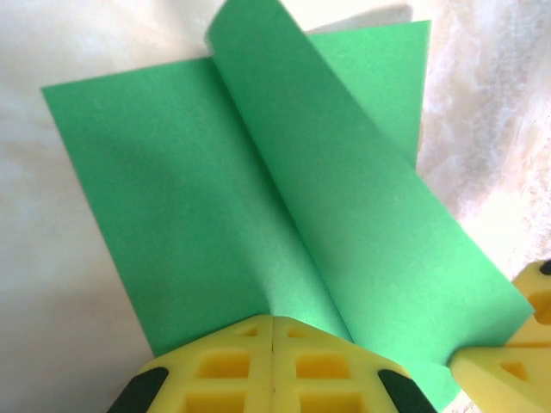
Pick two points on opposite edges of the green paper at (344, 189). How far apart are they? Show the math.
Actual size ≈ 3.0 cm
Edges: (298, 228), (394, 148)
Apparent size = √((394 − 298)² + (228 − 148)²) = 125 px
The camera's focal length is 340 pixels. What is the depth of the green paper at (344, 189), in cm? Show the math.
Distance = focal length × actual size / apparent size = 340 × 3.0 / 125 = 8.2 cm
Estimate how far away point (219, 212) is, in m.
0.07
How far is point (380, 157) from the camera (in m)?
0.08
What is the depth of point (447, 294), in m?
0.09
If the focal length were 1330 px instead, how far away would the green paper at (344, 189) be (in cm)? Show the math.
Distance = focal length × actual size / apparent size = 1330 × 3.0 / 125 = 31.9 cm
